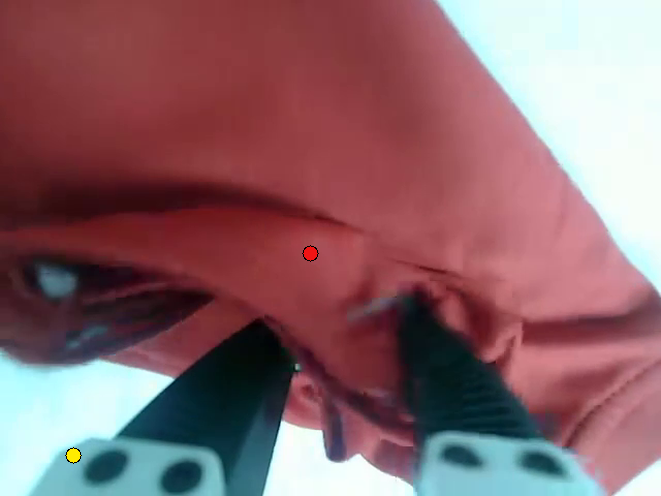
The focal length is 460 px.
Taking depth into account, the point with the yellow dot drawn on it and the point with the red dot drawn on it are 6.7 cm apart.
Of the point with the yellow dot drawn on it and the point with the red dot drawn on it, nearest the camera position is the point with the yellow dot drawn on it.
